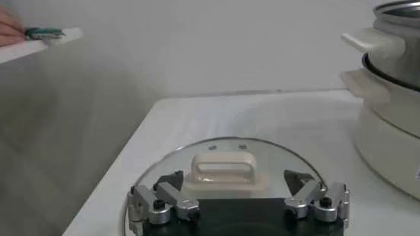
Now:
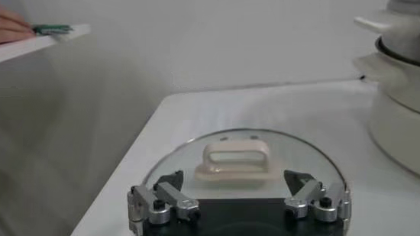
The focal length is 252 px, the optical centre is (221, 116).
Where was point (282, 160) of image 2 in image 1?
[268, 171]
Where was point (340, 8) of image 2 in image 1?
[330, 20]
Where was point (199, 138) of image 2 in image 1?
[189, 146]
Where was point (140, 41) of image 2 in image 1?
[133, 46]
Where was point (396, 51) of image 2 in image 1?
[381, 69]
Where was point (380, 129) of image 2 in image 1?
[365, 142]
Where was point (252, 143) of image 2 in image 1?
[239, 155]
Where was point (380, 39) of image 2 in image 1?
[366, 55]
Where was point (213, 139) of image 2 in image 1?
[202, 147]
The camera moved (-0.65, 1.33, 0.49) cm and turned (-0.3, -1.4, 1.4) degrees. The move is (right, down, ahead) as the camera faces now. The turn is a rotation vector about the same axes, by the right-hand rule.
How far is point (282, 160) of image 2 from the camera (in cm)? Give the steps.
Same point in image 1: (268, 171)
Lens distortion: small
Without the rotation = (268, 171) rotated by (0.3, 1.4, -1.4) degrees = (276, 169)
Disparity in y = 169 - 160 = 9 px, too small to triangulate
Depth by eye ~ 38.5 cm
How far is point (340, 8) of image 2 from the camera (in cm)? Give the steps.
Same point in image 1: (330, 20)
Lens distortion: small
Without the rotation = (330, 20) rotated by (0.3, 1.4, -1.4) degrees = (335, 15)
Disparity in y = 15 - 8 = 7 px, too small to triangulate
Depth by eye ~ 55.2 cm
